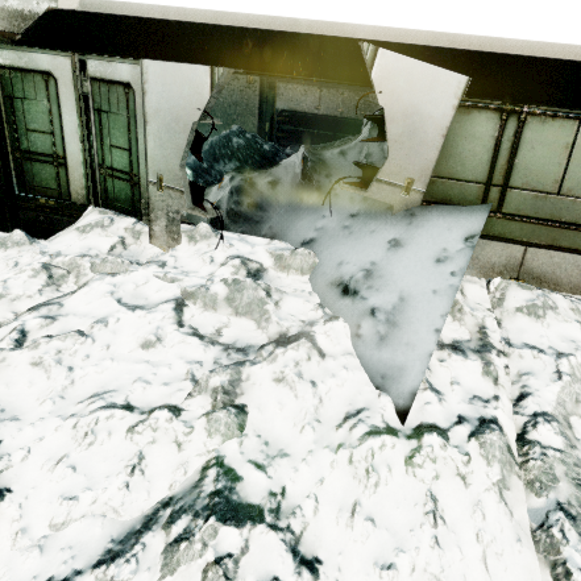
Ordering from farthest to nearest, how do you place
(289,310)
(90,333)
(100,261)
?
(100,261), (289,310), (90,333)

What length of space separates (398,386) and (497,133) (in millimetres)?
3609

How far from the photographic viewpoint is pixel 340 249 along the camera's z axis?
6085 millimetres

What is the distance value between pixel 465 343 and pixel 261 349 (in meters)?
2.40

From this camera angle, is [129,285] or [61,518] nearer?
[61,518]

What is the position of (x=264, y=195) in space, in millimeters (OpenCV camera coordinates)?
(-455, -1753, 7631)

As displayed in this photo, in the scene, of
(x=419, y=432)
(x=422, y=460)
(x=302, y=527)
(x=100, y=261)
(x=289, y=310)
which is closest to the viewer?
(x=302, y=527)

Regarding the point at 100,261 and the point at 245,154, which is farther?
the point at 245,154

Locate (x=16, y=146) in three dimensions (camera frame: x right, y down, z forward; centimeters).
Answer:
(-474, -255, 770)

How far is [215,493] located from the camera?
327 centimetres

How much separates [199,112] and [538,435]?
16.6 feet

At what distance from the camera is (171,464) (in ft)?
11.8

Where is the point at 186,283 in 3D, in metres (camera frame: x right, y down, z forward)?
(-1.31, -0.11, 5.62)

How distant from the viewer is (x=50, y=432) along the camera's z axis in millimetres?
3842

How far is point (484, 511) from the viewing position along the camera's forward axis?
3.25m

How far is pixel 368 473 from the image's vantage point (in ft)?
11.4

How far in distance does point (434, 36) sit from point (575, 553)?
6567mm

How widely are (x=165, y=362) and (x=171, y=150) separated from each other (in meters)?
2.85

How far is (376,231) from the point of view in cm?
596

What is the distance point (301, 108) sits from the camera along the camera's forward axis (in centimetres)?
951

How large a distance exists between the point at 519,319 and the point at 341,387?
2639mm

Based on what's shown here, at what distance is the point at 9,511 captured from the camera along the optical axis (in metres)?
3.34
